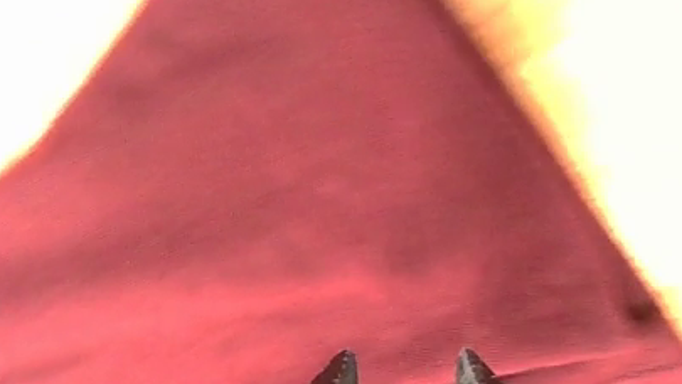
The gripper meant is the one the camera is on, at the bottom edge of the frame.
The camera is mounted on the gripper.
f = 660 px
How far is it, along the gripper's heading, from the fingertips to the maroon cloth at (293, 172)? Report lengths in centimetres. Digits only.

3.4

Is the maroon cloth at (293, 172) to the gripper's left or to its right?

left

